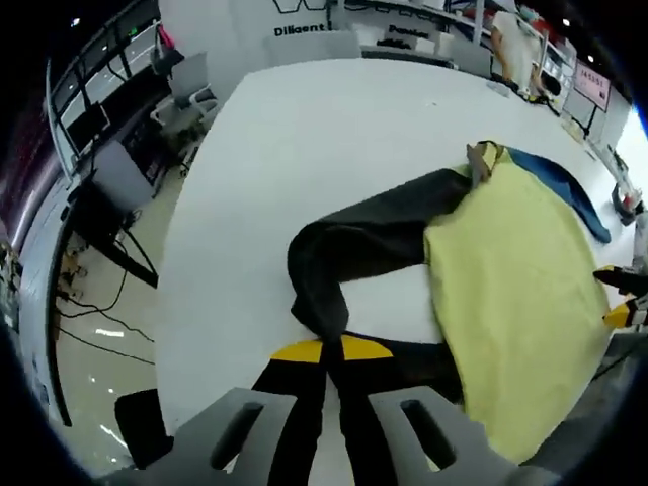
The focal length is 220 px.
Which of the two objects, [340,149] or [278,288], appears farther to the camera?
[340,149]

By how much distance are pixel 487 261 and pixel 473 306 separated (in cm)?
5.0

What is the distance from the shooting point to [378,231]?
164mm

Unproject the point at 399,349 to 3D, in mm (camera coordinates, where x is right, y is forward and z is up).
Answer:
(50, 132, -75)

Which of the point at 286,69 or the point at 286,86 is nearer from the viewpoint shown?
the point at 286,86

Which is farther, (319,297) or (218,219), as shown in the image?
(218,219)

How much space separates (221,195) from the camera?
0.782 ft

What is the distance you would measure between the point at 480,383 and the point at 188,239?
31.9 cm

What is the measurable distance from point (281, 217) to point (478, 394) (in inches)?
9.63

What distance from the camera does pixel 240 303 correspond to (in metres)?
0.168

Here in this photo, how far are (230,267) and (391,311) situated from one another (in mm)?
147

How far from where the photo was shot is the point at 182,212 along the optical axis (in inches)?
9.15

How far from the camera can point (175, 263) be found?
193mm

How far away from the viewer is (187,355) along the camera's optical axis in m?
0.143

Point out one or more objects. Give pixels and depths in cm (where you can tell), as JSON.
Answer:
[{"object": "person", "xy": [511, 30]}, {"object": "white table", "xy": [273, 142], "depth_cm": 29.0}, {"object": "blue sleeve", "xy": [573, 192]}, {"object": "black sleeve", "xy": [376, 228], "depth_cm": 16.3}]

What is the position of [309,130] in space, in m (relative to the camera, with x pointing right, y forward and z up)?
(-0.030, 0.300, 0.175)

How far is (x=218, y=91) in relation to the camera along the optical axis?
162.0 cm

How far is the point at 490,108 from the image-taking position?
39.1 cm
